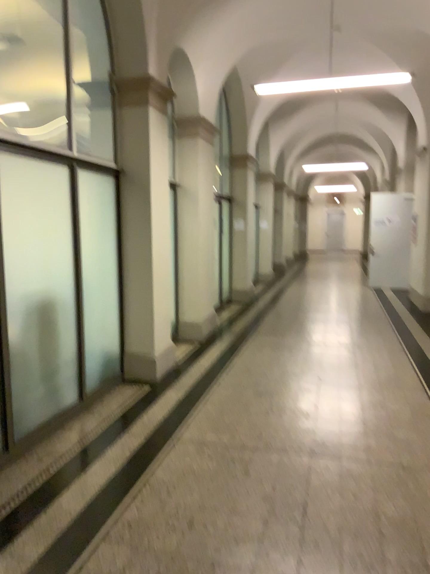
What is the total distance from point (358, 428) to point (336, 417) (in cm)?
26

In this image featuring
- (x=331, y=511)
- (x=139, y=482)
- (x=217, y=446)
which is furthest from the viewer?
(x=217, y=446)

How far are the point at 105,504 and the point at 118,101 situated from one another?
12.1 ft

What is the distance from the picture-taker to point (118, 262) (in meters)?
4.84

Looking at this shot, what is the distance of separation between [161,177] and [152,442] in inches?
104

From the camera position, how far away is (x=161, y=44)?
4.84 m

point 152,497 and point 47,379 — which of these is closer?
point 152,497

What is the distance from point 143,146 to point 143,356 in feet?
7.08

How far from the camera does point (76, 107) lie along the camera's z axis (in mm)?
3965

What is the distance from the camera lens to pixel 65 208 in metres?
3.84

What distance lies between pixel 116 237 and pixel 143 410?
67.7 inches

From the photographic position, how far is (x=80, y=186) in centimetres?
406

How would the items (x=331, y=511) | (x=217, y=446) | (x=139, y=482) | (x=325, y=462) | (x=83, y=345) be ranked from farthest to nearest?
1. (x=83, y=345)
2. (x=217, y=446)
3. (x=325, y=462)
4. (x=139, y=482)
5. (x=331, y=511)

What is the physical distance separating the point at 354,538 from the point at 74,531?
59.4 inches

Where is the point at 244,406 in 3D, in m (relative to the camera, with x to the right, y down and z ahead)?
(0.28, 1.17, 4.44)

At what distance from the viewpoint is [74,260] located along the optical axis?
3.98 meters

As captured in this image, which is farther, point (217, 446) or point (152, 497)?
point (217, 446)

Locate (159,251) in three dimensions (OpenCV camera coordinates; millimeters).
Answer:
(-577, -309, 4977)

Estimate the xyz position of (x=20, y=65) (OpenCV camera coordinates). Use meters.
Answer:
(-1.32, -1.46, 3.22)

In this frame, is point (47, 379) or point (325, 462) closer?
point (325, 462)

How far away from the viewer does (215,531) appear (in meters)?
2.59

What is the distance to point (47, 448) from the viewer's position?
353 centimetres

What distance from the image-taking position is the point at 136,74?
468 cm
